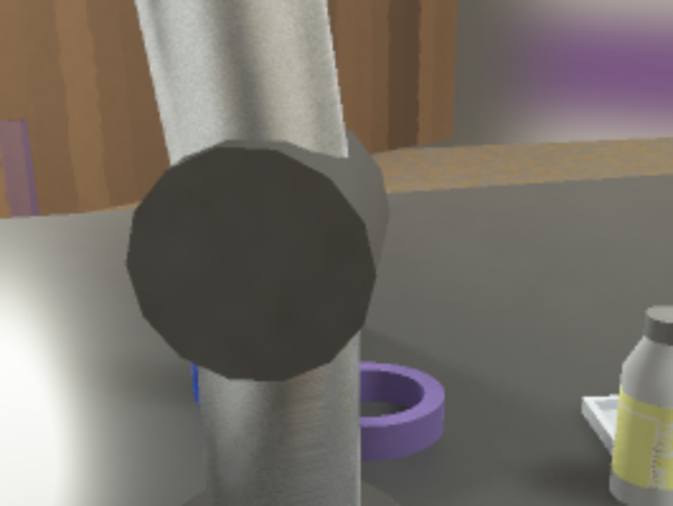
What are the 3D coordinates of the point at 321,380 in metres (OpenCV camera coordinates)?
(-0.006, 0.053, 0.404)

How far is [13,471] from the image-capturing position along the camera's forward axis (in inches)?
23.28

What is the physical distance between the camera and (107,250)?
104.4cm

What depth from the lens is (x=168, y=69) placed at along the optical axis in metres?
0.375

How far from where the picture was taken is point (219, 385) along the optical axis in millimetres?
408

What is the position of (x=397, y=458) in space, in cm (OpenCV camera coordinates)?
(3.7, 12.9, 59.3)

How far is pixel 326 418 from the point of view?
410mm

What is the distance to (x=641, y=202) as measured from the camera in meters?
1.289

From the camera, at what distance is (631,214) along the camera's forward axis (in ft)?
3.995

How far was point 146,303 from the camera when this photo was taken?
0.378 m

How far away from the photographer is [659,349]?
507 millimetres
